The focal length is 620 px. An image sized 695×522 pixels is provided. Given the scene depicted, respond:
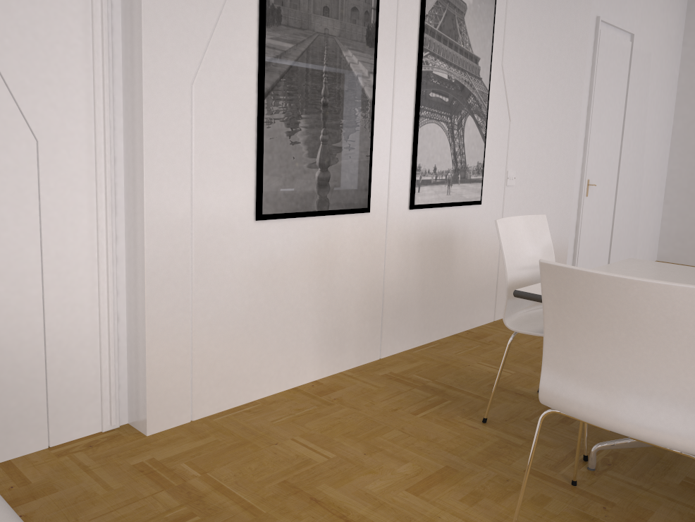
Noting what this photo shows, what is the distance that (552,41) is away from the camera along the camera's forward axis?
183 inches

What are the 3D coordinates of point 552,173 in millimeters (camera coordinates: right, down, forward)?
(1628, -698, 4955)

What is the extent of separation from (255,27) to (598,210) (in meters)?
4.45

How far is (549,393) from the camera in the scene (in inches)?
75.7

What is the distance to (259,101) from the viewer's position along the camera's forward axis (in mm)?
2775

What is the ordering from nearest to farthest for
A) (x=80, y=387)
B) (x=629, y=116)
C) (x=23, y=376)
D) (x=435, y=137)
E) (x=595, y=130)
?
(x=23, y=376), (x=80, y=387), (x=435, y=137), (x=595, y=130), (x=629, y=116)

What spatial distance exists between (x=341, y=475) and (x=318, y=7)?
2085mm

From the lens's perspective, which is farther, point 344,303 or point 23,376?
point 344,303

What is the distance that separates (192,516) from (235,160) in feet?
4.73

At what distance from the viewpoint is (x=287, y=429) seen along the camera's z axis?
274 centimetres

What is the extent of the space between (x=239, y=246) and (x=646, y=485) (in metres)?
1.92

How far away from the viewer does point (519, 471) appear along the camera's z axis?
97.2 inches

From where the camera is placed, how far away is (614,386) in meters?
1.76

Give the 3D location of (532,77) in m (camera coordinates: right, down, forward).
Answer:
(1.34, -1.33, 4.51)

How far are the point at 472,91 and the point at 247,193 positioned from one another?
6.09ft

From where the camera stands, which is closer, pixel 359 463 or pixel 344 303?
pixel 359 463

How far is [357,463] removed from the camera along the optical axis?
2479 millimetres

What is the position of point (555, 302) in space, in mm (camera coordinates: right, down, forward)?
(610, 123, 1834)

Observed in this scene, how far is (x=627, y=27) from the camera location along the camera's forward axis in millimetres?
6012

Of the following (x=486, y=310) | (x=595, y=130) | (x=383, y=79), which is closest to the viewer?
(x=383, y=79)

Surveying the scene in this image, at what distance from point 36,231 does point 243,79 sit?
41.4 inches

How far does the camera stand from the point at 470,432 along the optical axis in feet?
9.15

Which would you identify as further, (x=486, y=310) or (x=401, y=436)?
(x=486, y=310)
